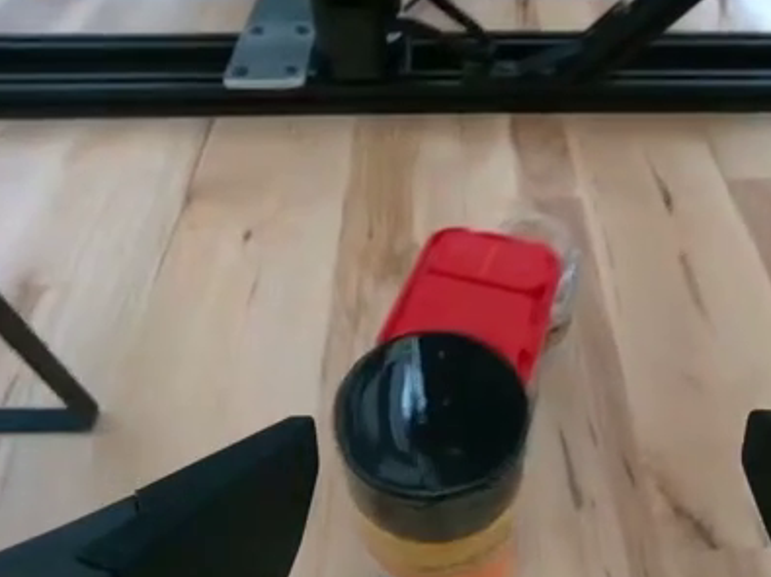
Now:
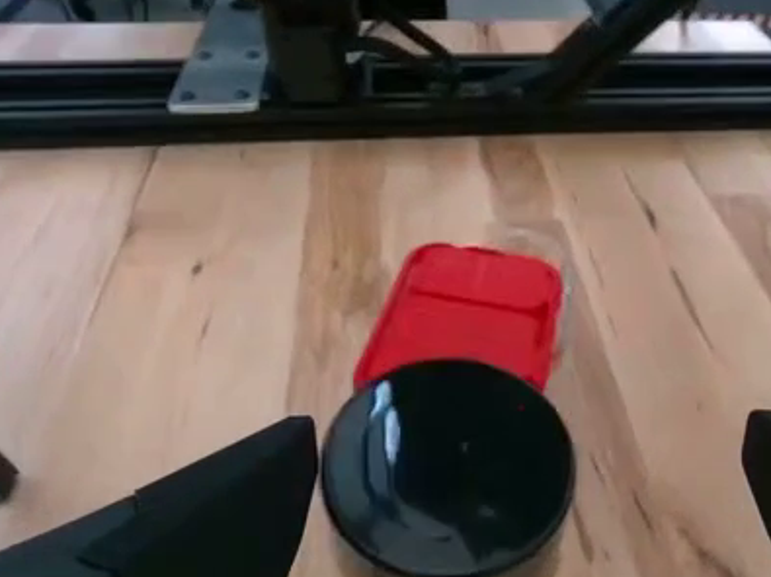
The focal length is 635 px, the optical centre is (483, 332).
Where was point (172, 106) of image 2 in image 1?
[227, 81]
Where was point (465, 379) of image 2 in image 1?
[458, 351]
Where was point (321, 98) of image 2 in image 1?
[362, 75]
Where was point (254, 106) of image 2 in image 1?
[301, 82]
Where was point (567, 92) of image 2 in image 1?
[596, 73]
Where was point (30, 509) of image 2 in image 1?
[109, 440]
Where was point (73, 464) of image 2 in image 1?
[143, 403]
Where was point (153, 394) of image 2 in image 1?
[209, 346]
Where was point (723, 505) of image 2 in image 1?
[702, 468]
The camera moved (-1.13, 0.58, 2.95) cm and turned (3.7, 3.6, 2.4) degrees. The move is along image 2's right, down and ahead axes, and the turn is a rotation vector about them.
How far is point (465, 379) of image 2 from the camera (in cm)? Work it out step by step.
Match in image 1: (458, 351)
Lens distortion: small
Corrected for the turn = (458, 351) rotated by (-3.7, -3.6, -2.4) degrees = (419, 394)
Parallax in x = 419 − 465 = -46 px
Pixels from centre = 419 − 483 = -64 px
Depth = (focal length × move right − pixels from centre × move ahead) ÷ parallax = (635 × (-1.13) − (-64) × 2.95) ÷ (-46) = (-717.55 − (-188.8)) ÷ (-46) = -528.75 ÷ (-46) = 11.5 cm
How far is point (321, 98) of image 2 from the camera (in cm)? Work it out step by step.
Match in image 1: (362, 75)
Lens distortion: small
Corrected for the turn = (362, 75) rotated by (-3.7, -3.6, -2.4) degrees = (314, 124)
Parallax in y = 124 − 98 = 26 px
Pixels from centre = 124 − 332 = -208 px
Depth = (focal length × move down − pixels from centre × move ahead) ÷ parallax = (635 × 0.58 − (-208) × 2.95) ÷ 26 = (368.3 − (-613.6)) ÷ 26 = 981.9 ÷ 26 = 37.8 cm
